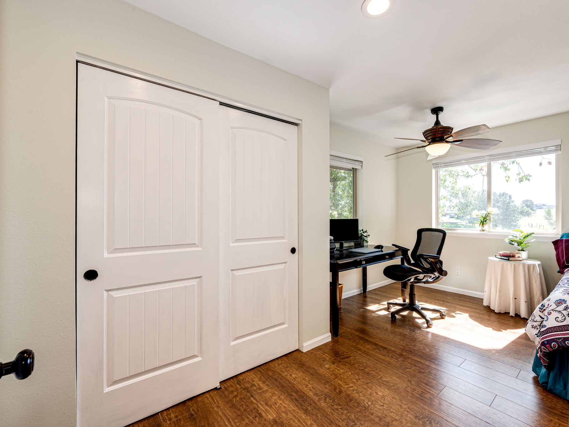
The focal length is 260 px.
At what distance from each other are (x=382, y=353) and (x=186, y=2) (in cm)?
297

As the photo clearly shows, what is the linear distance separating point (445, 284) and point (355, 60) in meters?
3.77

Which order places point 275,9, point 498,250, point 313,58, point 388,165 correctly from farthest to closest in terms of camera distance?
point 388,165 > point 498,250 > point 313,58 > point 275,9

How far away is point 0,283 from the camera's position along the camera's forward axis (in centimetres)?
129

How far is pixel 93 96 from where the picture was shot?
60.3 inches

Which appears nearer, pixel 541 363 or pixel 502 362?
pixel 541 363

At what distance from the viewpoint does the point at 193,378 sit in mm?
1841

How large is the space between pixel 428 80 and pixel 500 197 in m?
2.39

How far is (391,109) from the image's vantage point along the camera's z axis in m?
3.05

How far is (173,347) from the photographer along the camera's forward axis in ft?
5.82

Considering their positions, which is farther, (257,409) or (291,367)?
(291,367)

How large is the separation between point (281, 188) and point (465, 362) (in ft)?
6.97

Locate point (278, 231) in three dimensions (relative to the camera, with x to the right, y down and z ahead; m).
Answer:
(-0.05, 0.15, 2.28)

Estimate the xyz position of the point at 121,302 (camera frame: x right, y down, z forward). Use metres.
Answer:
(-0.96, 0.53, 1.62)

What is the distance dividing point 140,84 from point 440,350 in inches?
124

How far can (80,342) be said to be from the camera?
1.50 meters

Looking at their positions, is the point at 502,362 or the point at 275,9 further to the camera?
the point at 502,362

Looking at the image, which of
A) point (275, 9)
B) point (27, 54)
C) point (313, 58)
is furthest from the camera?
point (313, 58)

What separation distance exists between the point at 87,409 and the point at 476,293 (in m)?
4.58

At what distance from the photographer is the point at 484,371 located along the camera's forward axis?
2011mm

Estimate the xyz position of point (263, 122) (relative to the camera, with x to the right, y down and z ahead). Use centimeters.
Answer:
(-17, -75, 219)

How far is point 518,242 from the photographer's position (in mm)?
3184

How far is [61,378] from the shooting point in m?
1.43
